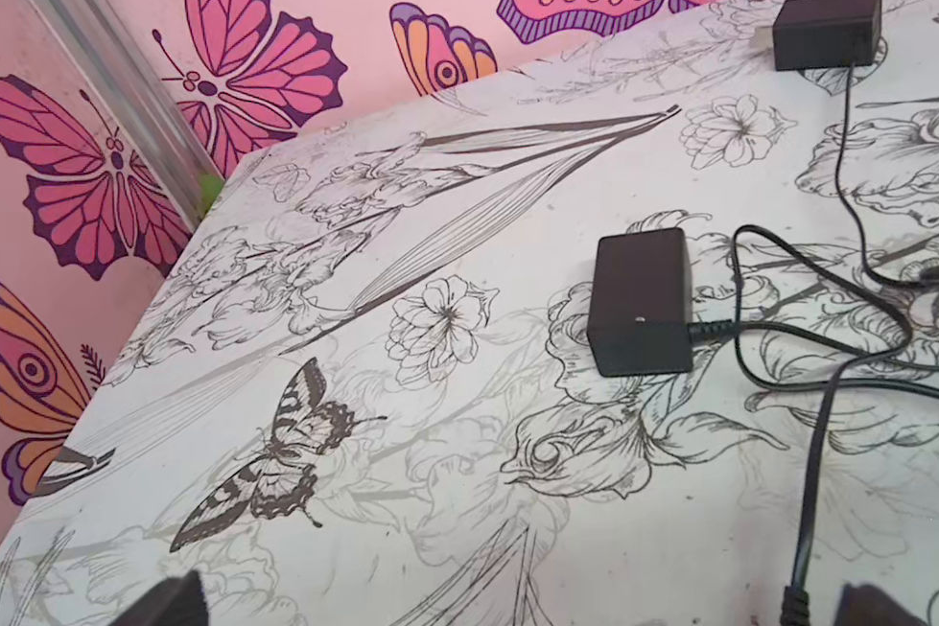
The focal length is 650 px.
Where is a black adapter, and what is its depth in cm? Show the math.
Location: (637, 303)
Endpoints: (636, 233), (640, 374)
Size in the image = √((640 − 636)² + (374 − 233)²) = 141 px
Real size ≈ 5.2 cm
Depth = focal length × real size ÷ size in the image = 650 × 5.2 ÷ 141 = 24.0 cm
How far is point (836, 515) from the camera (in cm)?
18.0
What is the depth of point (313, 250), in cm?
38.5
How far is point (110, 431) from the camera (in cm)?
31.9
